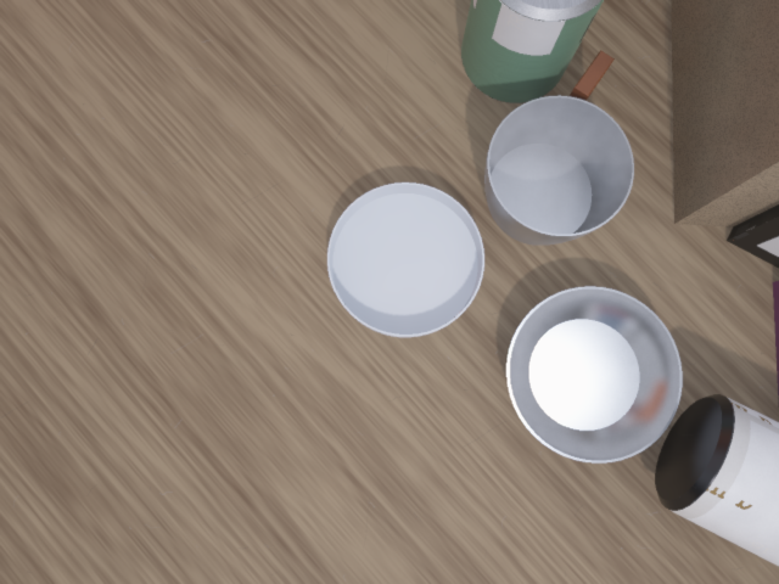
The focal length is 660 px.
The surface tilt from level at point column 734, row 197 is 90 degrees.
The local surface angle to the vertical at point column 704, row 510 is 36 degrees.
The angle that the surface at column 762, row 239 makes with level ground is 90 degrees.
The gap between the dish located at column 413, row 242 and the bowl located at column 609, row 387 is 0.033 metres.
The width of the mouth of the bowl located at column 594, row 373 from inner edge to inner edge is 0.104 metres.
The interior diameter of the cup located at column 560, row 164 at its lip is 0.084 metres.
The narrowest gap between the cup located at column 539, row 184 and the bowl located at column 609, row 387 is 0.029 metres.
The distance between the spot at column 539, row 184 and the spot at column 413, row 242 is 0.094 metres.
